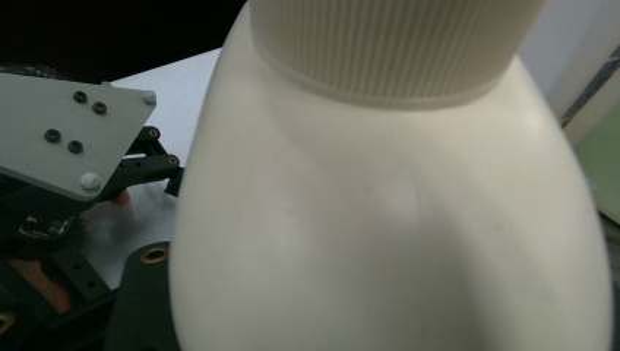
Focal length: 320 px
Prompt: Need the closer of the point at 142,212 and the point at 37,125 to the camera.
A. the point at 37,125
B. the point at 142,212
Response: A

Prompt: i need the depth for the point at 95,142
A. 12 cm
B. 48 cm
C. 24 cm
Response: A

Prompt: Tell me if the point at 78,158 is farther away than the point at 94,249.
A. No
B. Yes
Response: A

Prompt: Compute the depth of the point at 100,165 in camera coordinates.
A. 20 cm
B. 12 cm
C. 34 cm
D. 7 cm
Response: B

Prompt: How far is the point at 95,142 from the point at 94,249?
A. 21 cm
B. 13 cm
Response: B

